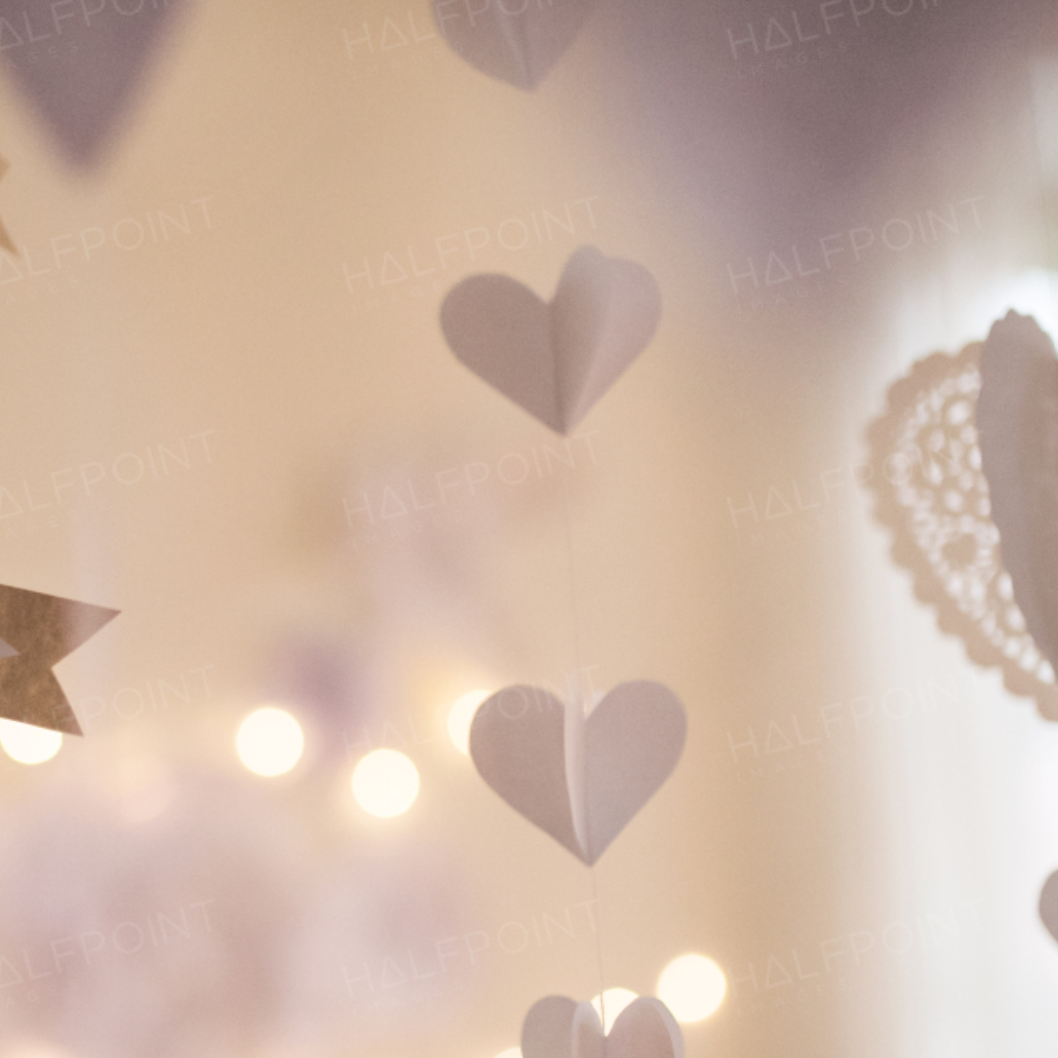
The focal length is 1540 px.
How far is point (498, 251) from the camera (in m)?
0.40
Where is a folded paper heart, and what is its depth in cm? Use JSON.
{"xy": [554, 334], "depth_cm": 36.9}
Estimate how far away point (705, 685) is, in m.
0.39
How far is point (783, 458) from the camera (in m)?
0.40
